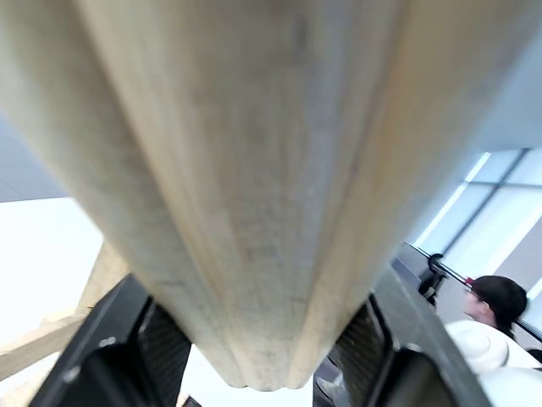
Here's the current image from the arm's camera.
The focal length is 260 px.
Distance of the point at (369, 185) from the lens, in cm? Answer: Approximately 4.1 cm.
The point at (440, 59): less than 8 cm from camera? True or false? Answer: True.
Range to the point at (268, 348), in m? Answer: Approximately 0.072 m.
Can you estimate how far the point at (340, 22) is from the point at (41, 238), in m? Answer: Approximately 0.620 m.
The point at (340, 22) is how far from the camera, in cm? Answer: Approximately 2.9 cm.
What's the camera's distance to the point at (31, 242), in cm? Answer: Approximately 45.2 cm.
